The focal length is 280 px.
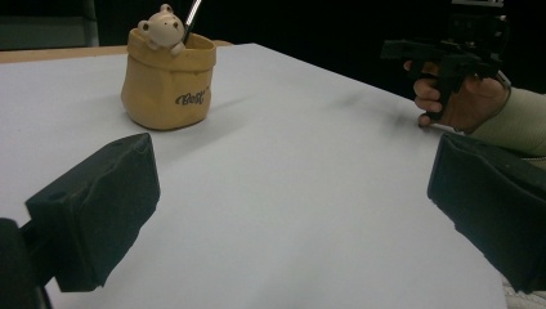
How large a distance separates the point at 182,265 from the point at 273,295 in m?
0.052

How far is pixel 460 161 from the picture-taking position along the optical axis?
7.5cm

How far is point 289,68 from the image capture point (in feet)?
1.867

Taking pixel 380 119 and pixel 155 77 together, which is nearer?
pixel 155 77

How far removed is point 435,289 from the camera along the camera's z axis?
180 millimetres

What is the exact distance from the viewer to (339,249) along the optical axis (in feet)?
0.626

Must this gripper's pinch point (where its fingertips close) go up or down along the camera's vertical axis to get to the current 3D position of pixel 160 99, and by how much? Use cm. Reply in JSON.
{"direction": "up", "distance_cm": 4.3}

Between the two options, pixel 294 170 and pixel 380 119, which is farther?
pixel 380 119

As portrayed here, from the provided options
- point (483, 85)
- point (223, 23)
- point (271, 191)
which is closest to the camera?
point (271, 191)

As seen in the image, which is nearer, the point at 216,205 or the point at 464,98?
the point at 216,205

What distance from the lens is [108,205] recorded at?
0.064 meters

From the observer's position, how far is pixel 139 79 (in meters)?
0.238

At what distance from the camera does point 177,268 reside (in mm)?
150

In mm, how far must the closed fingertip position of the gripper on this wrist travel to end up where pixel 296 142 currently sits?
204

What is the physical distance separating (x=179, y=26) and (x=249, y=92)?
7.55 inches

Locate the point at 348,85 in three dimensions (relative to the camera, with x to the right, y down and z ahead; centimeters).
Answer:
(15.1, -13.9, 56.2)

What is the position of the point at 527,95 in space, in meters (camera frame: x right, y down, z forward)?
(0.346, -0.080, 0.378)

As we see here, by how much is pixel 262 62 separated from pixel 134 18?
2.011 meters

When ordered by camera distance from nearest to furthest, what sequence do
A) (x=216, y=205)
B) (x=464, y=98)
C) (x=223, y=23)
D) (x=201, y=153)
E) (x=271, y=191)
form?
1. (x=216, y=205)
2. (x=271, y=191)
3. (x=201, y=153)
4. (x=464, y=98)
5. (x=223, y=23)

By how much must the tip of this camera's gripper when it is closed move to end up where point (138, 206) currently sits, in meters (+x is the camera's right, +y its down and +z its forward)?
(-0.041, 0.019, -0.033)

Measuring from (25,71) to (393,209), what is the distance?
40.0cm

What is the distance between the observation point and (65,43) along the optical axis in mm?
1482

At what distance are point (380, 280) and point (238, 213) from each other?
0.102 metres

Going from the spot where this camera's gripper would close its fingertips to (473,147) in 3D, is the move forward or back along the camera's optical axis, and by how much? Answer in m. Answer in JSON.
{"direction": "back", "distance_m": 0.033}

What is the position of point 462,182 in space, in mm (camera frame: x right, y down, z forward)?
(51, 7, 75)

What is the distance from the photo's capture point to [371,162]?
310mm

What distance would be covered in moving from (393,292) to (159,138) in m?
0.219
